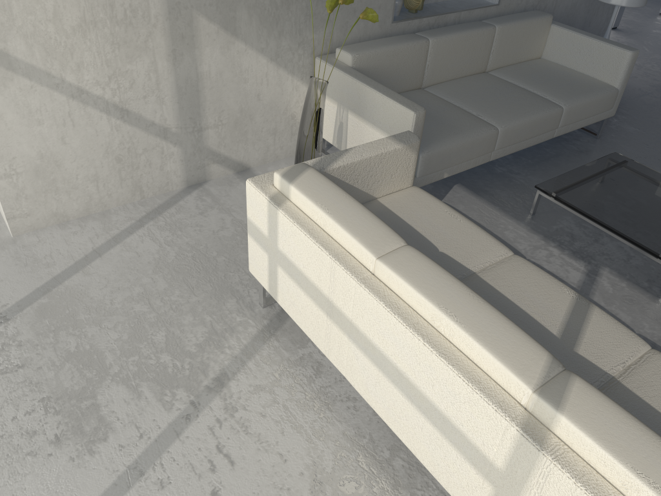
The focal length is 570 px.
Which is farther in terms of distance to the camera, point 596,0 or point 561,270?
point 596,0

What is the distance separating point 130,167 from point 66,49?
634 millimetres

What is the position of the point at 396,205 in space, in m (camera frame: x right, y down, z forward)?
(0.27, -0.18, 2.37)

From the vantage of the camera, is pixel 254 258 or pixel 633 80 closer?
pixel 254 258

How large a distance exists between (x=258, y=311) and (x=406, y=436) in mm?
895

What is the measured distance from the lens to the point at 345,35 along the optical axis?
10.4ft

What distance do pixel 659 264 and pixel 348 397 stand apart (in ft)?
5.79

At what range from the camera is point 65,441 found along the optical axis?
1851 millimetres

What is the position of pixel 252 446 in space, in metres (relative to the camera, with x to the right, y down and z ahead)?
(-0.26, 0.65, 1.88)

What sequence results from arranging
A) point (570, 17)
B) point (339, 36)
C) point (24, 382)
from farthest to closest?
point (570, 17)
point (339, 36)
point (24, 382)

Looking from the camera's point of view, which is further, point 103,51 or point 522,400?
point 103,51

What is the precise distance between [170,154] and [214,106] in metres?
0.33

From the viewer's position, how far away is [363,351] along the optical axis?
1.76 m

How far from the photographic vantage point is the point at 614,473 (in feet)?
3.89

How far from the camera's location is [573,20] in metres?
4.37

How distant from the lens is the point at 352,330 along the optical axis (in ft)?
5.83

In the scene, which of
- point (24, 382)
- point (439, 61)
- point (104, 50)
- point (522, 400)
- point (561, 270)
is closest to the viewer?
point (522, 400)

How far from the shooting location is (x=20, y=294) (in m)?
2.36

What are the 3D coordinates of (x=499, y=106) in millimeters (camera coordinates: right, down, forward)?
(956, -796, 3230)

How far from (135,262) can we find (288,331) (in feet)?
2.63

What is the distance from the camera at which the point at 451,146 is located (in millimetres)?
2872

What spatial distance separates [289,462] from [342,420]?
0.79ft

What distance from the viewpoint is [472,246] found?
2.18 metres
